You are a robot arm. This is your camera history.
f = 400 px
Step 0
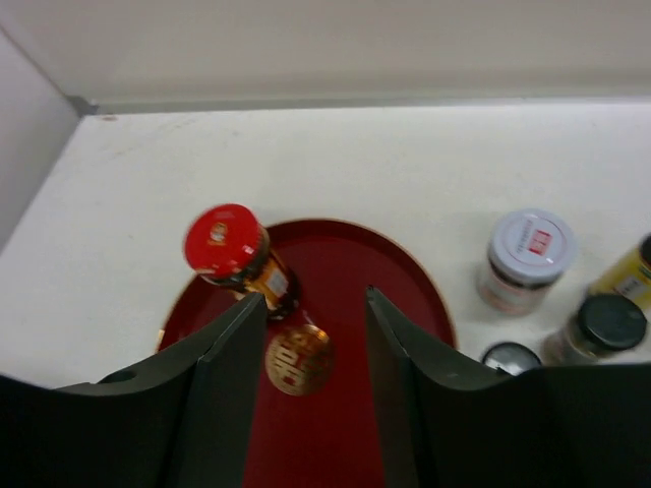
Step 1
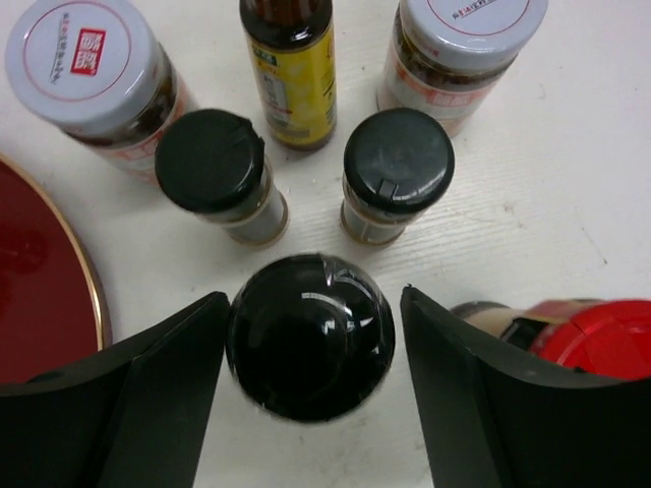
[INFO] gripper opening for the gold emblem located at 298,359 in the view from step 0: 7.2 cm.
